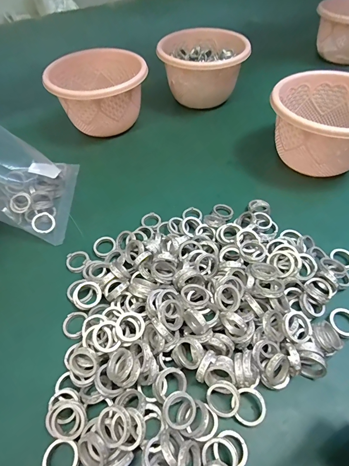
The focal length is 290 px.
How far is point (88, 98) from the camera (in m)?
0.415
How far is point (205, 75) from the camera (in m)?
0.460
